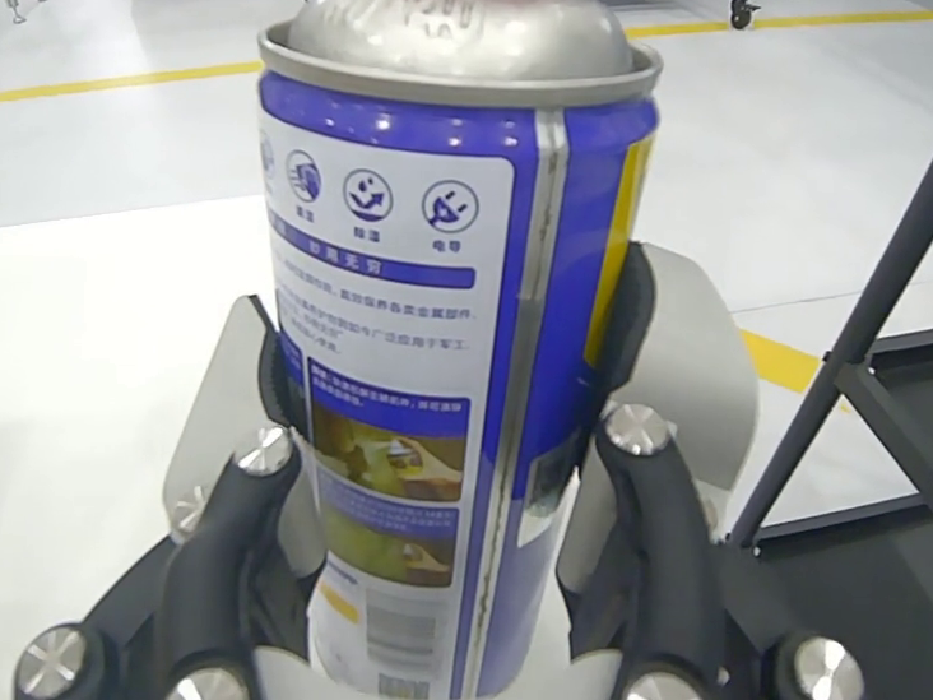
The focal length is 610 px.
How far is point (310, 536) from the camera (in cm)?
9.0
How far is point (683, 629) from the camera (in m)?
0.064
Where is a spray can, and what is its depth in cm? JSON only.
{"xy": [456, 114], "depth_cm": 7.5}
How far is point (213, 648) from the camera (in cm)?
6.4
